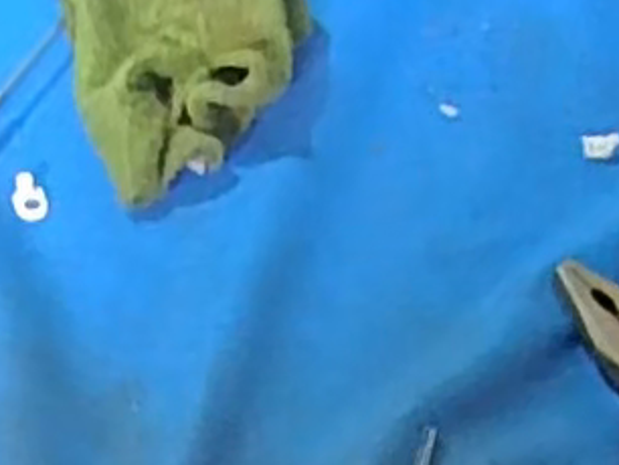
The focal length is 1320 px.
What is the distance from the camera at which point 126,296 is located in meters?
0.43

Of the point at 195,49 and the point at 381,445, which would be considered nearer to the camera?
the point at 381,445

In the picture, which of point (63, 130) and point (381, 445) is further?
point (63, 130)

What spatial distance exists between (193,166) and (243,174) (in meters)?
0.02

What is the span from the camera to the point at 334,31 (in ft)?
1.63

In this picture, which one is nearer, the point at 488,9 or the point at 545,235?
the point at 545,235

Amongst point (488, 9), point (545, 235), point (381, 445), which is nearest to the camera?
point (381, 445)

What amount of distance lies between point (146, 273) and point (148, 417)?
56 millimetres

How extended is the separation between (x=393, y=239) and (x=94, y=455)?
0.403ft

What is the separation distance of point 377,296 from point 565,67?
0.13 metres

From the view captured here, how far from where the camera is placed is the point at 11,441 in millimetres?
387

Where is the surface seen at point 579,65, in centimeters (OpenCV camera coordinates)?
(9.9, -6.1, 49.6)

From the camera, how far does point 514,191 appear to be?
0.46 metres

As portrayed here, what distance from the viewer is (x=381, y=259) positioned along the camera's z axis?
1.420ft

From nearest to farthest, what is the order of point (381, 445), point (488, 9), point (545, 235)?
point (381, 445) < point (545, 235) < point (488, 9)

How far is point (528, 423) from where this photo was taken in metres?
0.39

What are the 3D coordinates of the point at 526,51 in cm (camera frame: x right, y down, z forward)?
(8.0, -6.6, 49.9)

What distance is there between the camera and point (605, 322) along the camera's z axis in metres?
0.41

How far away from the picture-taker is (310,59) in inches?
19.11

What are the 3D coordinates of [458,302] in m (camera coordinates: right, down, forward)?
(0.047, 0.022, 0.423)

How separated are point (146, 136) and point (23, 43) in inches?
2.97

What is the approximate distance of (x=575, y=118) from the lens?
1.571 ft

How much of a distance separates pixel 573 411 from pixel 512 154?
0.11m
